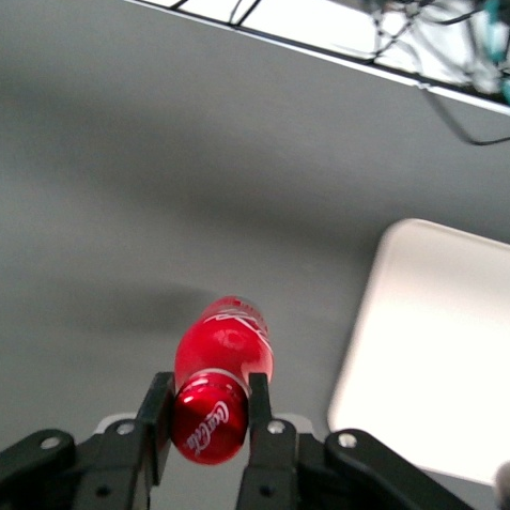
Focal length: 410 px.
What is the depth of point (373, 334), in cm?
45.4
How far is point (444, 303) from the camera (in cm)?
45.5
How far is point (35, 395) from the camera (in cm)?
44.1
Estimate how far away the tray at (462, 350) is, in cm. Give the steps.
True span ≈ 26.8 cm
Edge pixels: (440, 470), (506, 245)
Span in the image = √((506 - 440)² + (470 - 245)²) = 234 px
Depth = focal length × true span / span in the image = 410 × 26.8 / 234 = 47.0 cm
